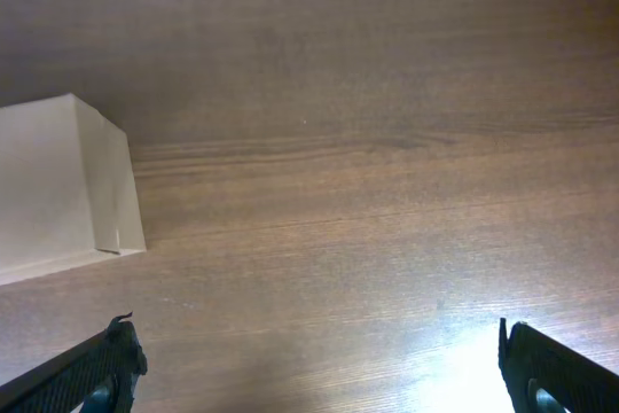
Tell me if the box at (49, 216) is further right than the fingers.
No

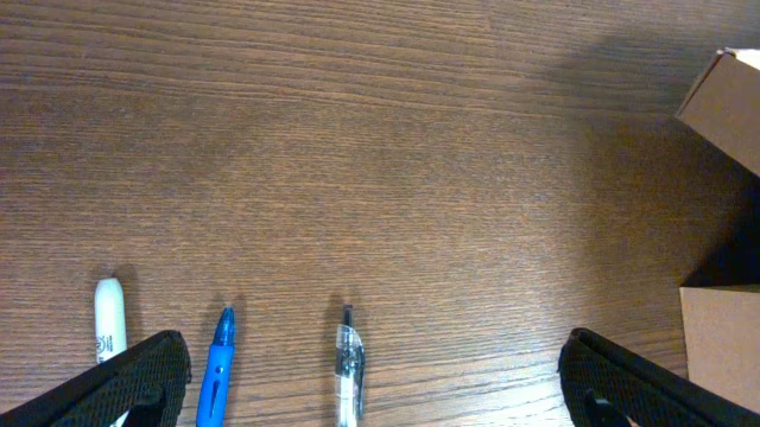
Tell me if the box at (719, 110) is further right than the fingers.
Yes

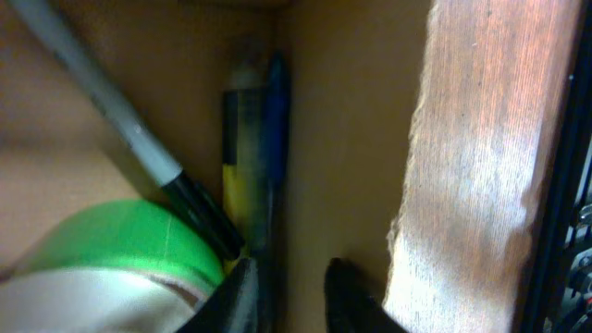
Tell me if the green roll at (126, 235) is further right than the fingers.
No

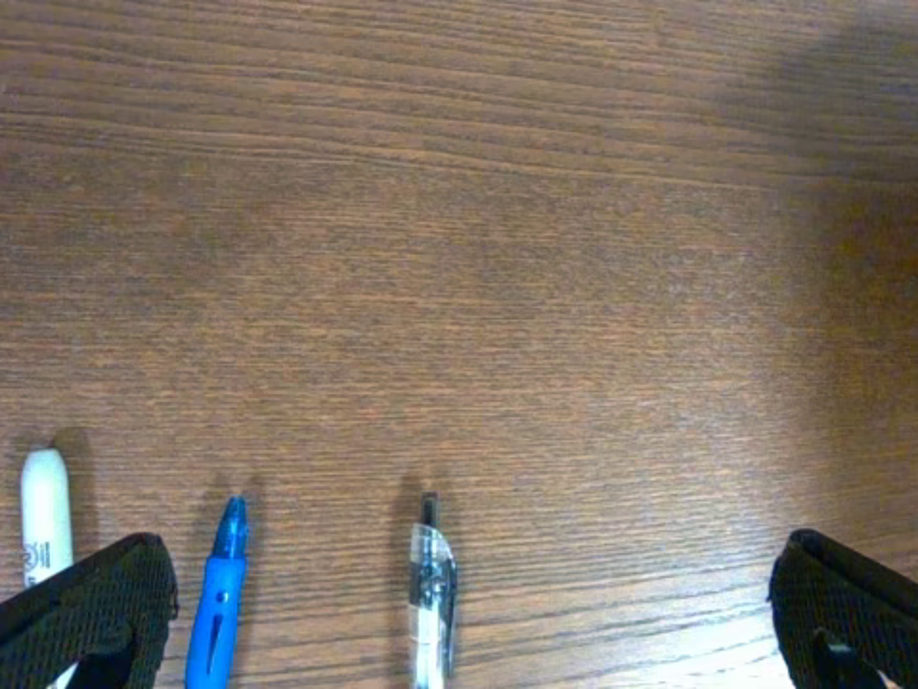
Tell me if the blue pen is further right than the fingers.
No

